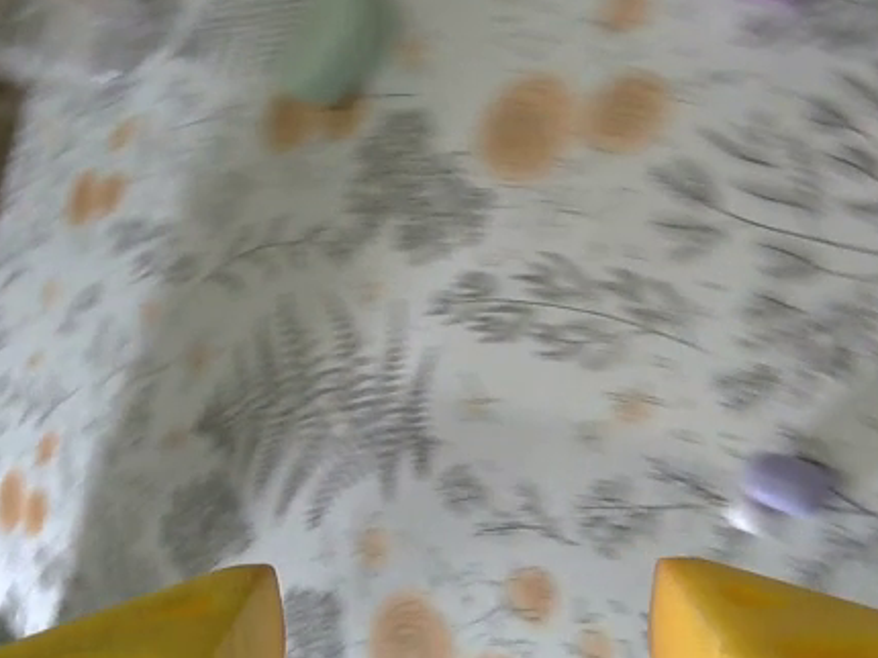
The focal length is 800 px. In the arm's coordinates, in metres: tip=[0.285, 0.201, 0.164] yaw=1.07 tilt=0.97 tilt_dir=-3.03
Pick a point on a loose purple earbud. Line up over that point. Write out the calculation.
Loose purple earbud: pixel (789, 483)
Spot straight below the gripper: (839, 564)
Offset right in the image ≈ -0.006 m
Offset up in the image ≈ 0.019 m
Image right, in the arm's axes = (cos(yaw), sin(yaw)) = (cos(1.07), sin(1.07)) = (0.480, 0.877)
Image up, in the arm's axes = (-sin(yaw), cos(yaw)) = (-0.877, 0.480)
Move = offset right * image right + offset up * image up = -0.006 * (0.480, 0.877) + 0.019 * (-0.877, 0.480) = (-0.020, 0.004) m
Goal = tip + move = (0.285, 0.201) + (-0.020, 0.004) = (0.265, 0.205) m
Distance to move = sqrt((-0.020)^2 + 0.004^2) = 0.02040 m
Lined up already (within 0.02 m)? 0.02040 >= 0.02, so no
